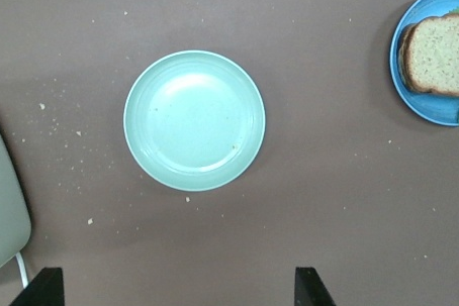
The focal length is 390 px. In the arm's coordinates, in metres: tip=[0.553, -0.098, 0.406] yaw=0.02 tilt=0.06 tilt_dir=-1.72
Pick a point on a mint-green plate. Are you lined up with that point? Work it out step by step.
Mint-green plate: pixel (194, 113)
Where the gripper would land: (201, 129)
Error right in the picture ≈ -0.010 m
Error up in the picture ≈ 0.023 m
Picture right, in the arm's axes = (cos(yaw), sin(yaw)) = (cos(0.02), sin(0.02)) = (1.000, 0.020)
Picture up, in the arm's axes = (-sin(yaw), cos(yaw)) = (-0.020, 1.000)
Move = error right × picture right + error up × picture up = -0.010 × (1.000, 0.020) + 0.023 × (-0.020, 1.000) = (-0.010, 0.023) m
New position = tip + move = (0.553, -0.098) + (-0.010, 0.023) = (0.543, -0.075) m
Length of the move = √((-0.010)² + 0.023²) = 0.025 m
Lined up (within 0.02 m)? 0.025 ≥ 0.02, so no
